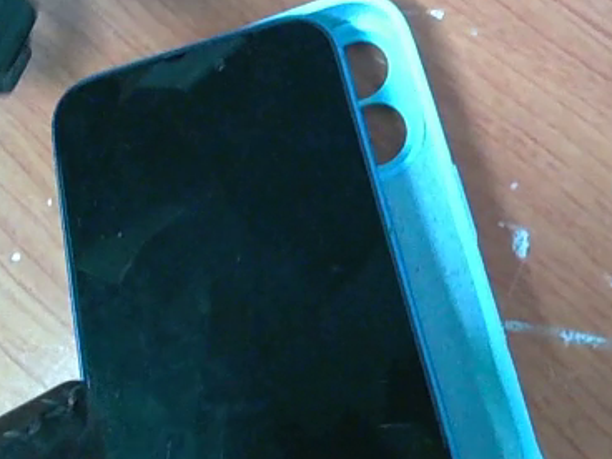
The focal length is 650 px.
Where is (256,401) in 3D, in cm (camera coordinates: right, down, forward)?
(-1.0, 3.4, 13.4)

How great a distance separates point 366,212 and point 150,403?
59 mm

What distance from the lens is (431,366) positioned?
134 millimetres

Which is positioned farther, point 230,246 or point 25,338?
point 25,338

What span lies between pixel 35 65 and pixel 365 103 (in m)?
0.099

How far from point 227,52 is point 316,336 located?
0.229 ft

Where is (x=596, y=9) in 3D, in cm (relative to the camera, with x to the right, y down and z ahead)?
(6.7, -5.1, 14.3)

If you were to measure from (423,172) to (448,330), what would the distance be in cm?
3.6

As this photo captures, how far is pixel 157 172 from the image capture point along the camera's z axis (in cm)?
15.1

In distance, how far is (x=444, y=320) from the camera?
5.47 inches

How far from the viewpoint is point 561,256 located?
136 mm

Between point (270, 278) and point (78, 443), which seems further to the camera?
point (270, 278)

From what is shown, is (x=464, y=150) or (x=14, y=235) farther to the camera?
(x=14, y=235)

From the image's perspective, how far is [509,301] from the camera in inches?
5.41

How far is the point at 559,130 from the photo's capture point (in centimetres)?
14.1

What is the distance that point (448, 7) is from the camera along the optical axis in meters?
0.155

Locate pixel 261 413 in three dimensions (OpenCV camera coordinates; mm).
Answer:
(-9, 37, 133)

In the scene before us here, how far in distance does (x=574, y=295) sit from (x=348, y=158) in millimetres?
56

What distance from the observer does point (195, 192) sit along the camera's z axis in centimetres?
14.8

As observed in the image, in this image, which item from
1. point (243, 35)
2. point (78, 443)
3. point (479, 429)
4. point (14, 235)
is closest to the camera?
point (78, 443)

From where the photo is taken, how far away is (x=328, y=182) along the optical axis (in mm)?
141

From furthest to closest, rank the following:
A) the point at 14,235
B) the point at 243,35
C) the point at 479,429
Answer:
1. the point at 14,235
2. the point at 243,35
3. the point at 479,429

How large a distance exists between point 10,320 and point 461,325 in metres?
0.115
